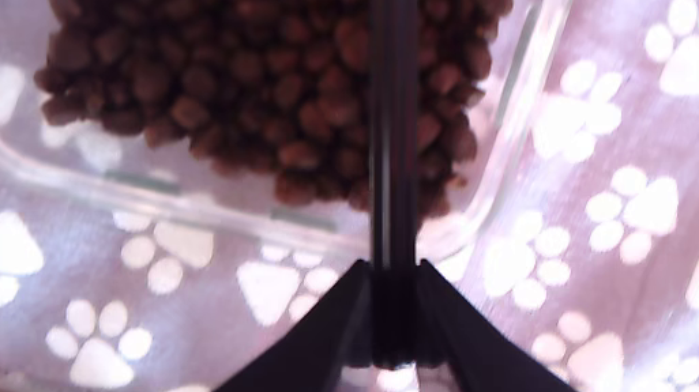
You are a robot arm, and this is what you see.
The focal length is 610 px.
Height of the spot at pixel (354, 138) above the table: 2 in.
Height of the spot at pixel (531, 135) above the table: 0 in.
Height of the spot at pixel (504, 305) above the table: 0 in.
